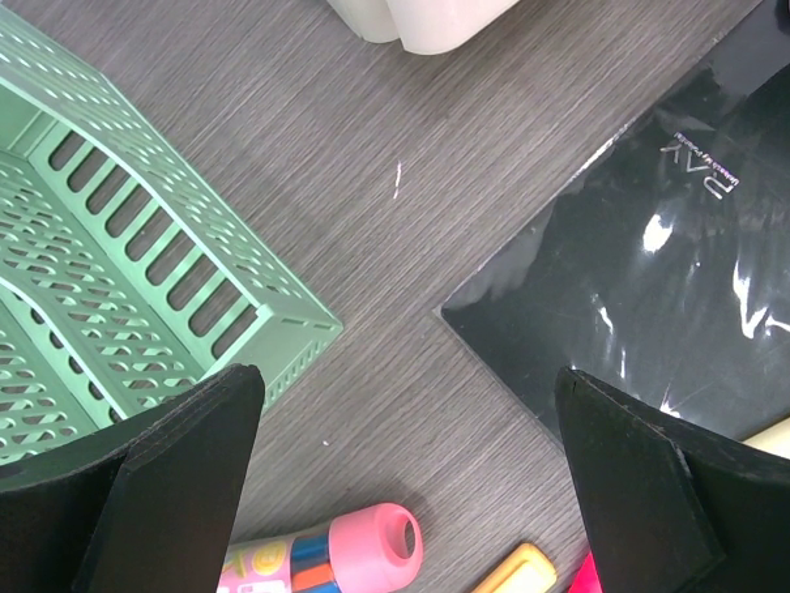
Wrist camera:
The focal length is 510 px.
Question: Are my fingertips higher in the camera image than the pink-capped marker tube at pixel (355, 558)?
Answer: yes

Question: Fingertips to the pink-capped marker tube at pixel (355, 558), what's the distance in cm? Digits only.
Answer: 14.1

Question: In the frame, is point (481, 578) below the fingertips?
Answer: yes

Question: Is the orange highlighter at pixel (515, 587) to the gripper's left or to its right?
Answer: right

